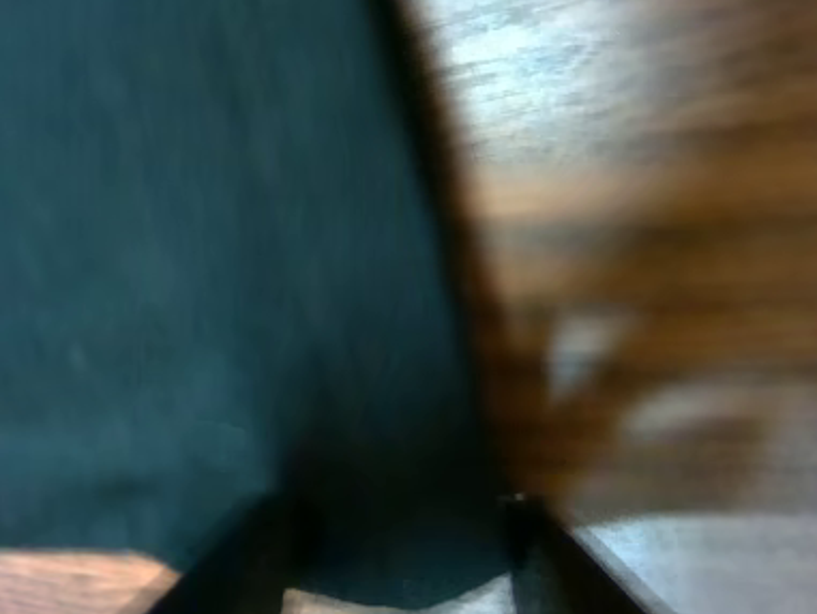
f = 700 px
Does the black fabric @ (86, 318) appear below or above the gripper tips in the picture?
above
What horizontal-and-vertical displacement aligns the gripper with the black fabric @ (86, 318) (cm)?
left 4.6 centimeters, up 2.2 centimeters
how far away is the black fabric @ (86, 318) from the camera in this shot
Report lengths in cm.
10.4 centimeters
